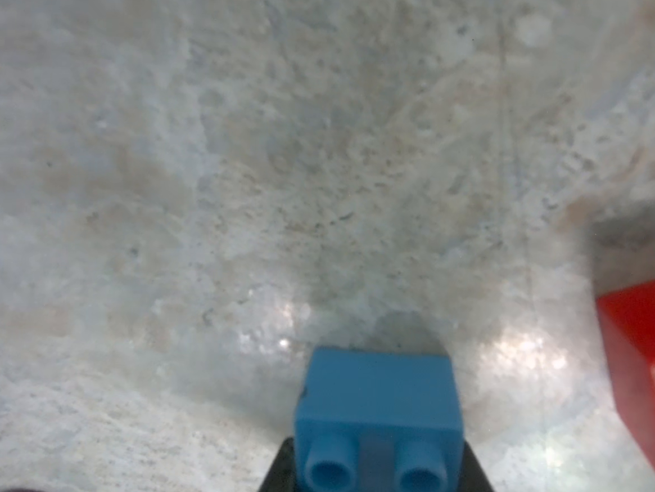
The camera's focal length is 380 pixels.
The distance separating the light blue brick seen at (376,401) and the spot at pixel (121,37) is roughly 7.7 centimetres.
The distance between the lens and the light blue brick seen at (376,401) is 7.3 centimetres.
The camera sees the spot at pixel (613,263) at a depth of 6.8 centimetres.
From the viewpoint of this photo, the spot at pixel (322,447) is 6.9 centimetres away.
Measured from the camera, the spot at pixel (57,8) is 7.0 centimetres away.
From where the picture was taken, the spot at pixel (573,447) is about 8.6 centimetres away.
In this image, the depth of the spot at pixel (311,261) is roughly 8.0 centimetres.
